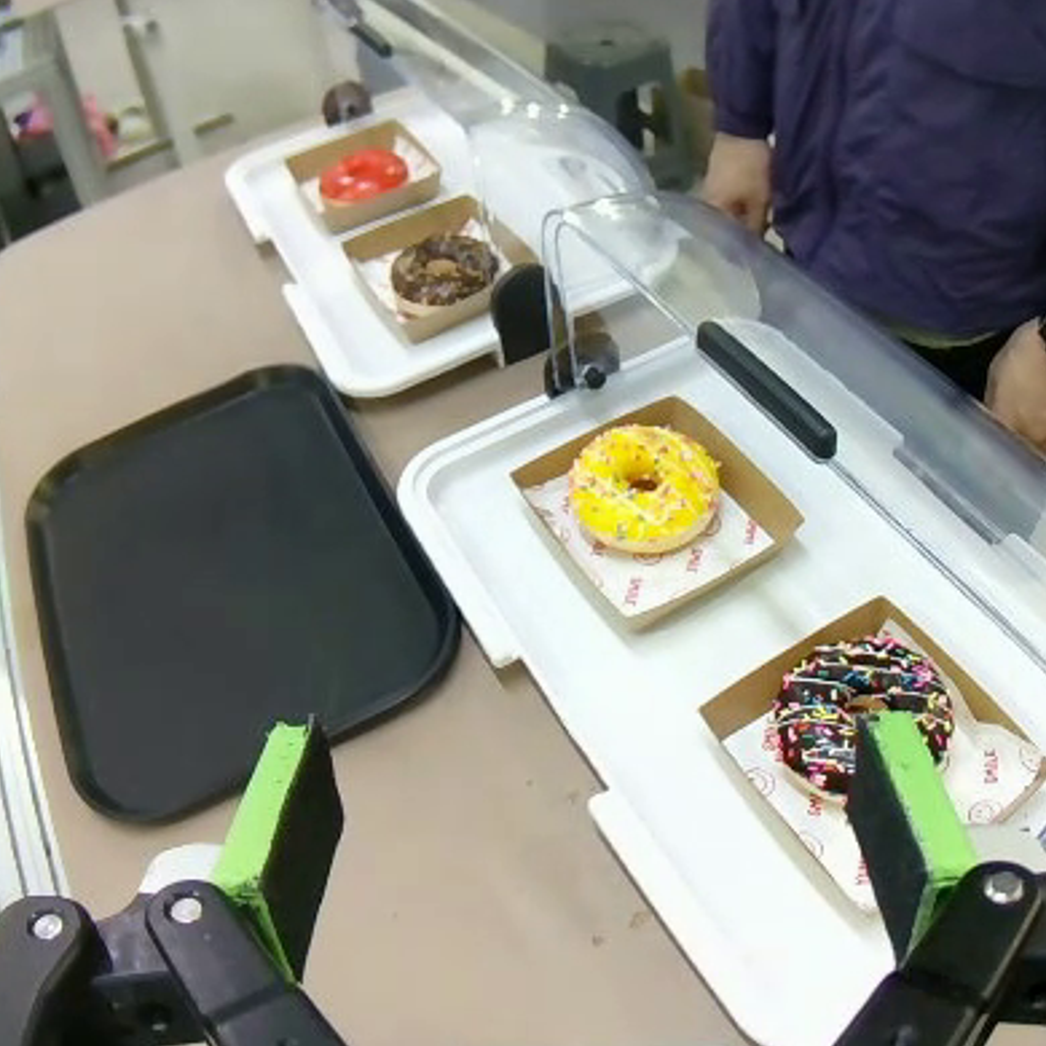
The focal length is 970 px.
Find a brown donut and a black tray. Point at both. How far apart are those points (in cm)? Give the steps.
Brown donut: at (449, 266), depth ≈ 77.9 cm
Black tray: at (234, 575), depth ≈ 60.2 cm
Gap in the image plane ≈ 25.6 cm
Depth gap = 77.9 - 60.2 = 17.7 cm
Straight-line distance = sqrt(gap in the image plane^2 + depth gap^2) = sqrt(25.6^2 + 17.7^2) = 31.1 cm
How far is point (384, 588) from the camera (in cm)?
58.9
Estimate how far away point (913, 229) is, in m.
0.69
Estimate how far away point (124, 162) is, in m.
2.14
